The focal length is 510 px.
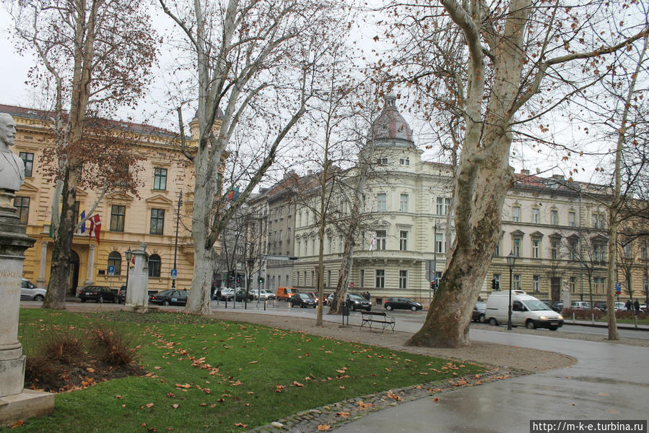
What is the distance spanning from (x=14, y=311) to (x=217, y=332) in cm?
950

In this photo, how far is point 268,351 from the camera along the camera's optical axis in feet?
35.7

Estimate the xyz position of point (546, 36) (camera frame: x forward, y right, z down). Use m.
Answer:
(13.26, 5.76, -4.66)

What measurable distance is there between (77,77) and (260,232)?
3955 cm

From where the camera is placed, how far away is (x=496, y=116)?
1409 cm

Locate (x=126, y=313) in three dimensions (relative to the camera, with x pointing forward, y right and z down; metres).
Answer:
(20.62, -7.97, 3.90)

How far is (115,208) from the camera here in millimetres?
46656

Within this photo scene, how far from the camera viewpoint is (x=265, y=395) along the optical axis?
7.38m

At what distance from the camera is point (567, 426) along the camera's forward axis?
6.17 m

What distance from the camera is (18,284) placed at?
5.45m

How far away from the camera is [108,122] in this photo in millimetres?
26938

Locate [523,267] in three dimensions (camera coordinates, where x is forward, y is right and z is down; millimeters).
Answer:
(63594, 24754, 6278)

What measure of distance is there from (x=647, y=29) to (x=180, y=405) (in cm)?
1256

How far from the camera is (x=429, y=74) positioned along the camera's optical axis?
14.7 meters

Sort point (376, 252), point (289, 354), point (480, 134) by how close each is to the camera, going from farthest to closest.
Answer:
1. point (376, 252)
2. point (480, 134)
3. point (289, 354)

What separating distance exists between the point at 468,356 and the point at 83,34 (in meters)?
21.7

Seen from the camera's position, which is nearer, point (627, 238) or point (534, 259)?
point (627, 238)

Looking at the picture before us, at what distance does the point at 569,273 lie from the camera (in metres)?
64.9

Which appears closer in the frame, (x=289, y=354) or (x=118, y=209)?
(x=289, y=354)

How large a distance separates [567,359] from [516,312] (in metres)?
16.5

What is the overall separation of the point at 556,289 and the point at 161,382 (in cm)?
6615

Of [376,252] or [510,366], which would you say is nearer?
[510,366]

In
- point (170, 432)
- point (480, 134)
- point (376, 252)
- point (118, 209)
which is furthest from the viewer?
point (376, 252)
